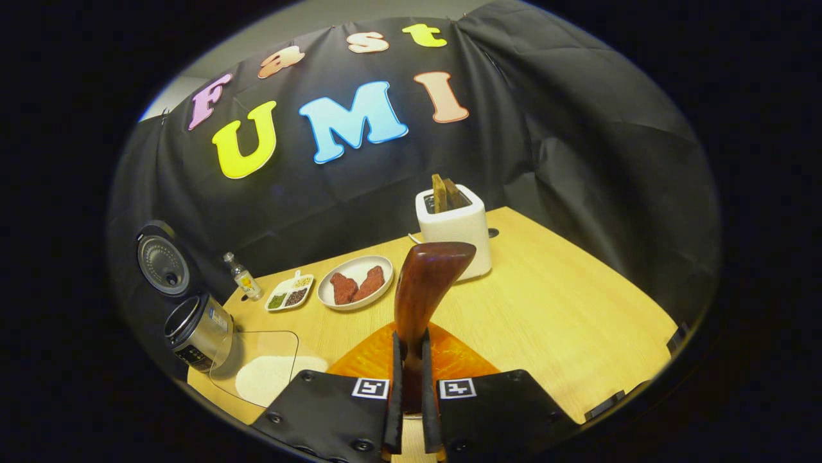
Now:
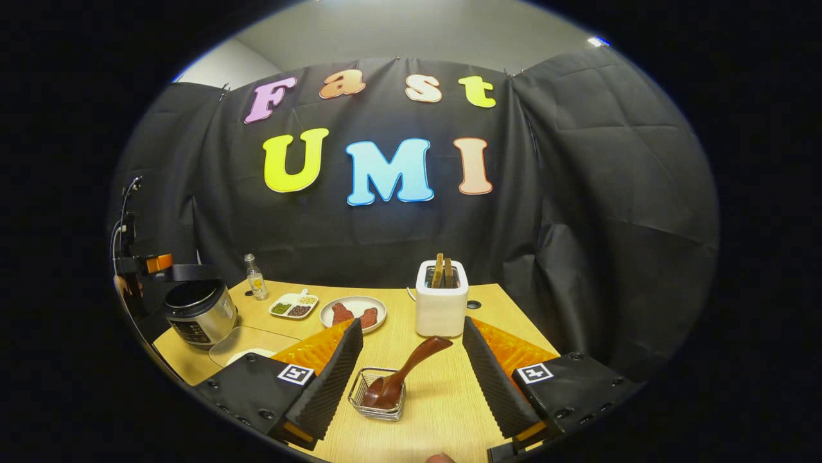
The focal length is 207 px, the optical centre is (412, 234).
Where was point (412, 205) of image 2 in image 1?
[388, 144]
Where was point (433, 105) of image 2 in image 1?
[381, 53]
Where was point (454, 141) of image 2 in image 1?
[415, 78]
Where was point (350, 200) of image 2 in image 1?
[318, 159]
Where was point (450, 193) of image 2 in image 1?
[425, 125]
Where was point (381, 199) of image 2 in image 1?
[351, 148]
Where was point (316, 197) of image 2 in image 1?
[282, 169]
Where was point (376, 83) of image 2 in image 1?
[316, 50]
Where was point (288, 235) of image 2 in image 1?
[264, 219]
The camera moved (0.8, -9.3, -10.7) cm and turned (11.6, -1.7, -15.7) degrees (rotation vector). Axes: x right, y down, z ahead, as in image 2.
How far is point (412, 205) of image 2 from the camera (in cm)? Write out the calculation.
In image 1: (388, 144)
Lens distortion: too large to triangulate
Depth by eye ≈ 89.5 cm
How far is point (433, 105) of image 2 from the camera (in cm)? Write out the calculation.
In image 1: (381, 53)
Lens distortion: too large to triangulate
Depth by eye ≈ 84.7 cm
